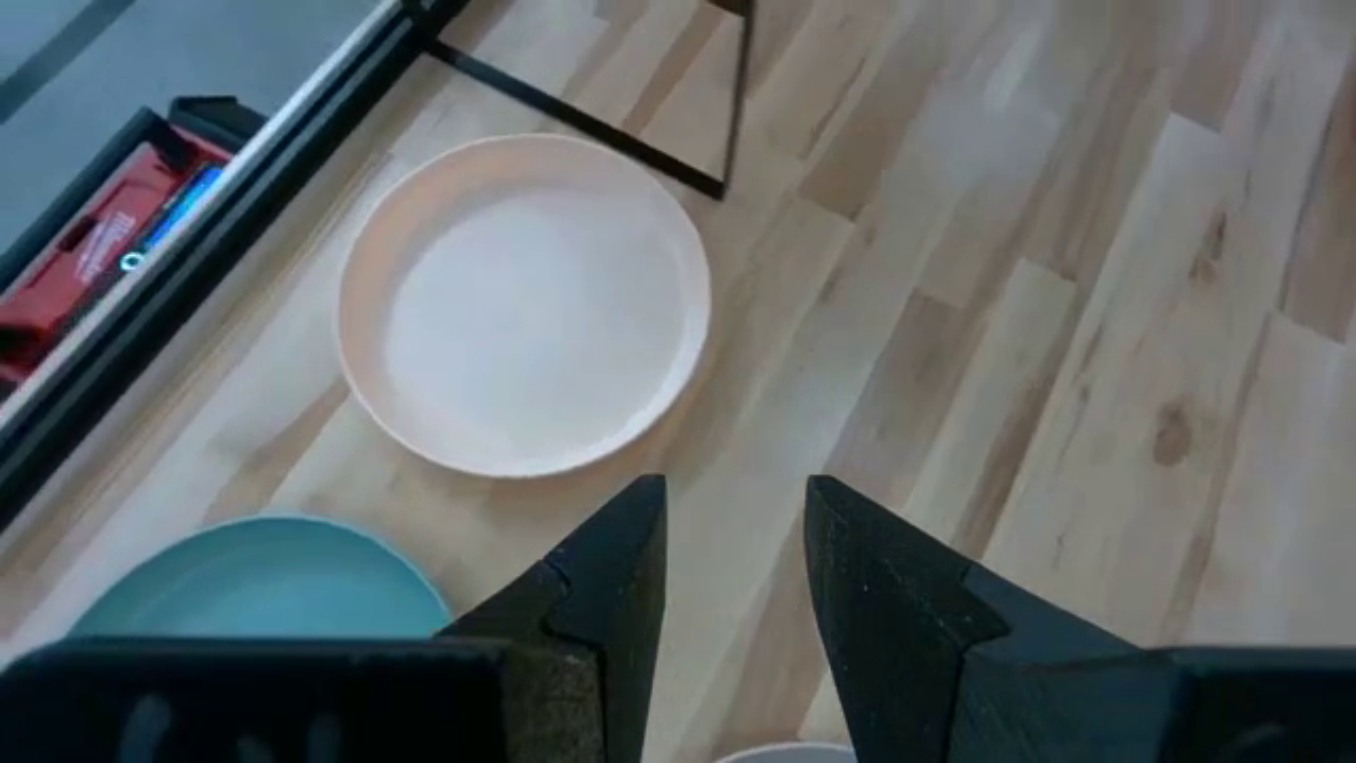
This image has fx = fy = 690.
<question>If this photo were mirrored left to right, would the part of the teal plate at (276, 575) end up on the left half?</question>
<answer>no</answer>
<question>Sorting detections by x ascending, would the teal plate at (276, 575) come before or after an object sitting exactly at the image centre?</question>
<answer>before</answer>
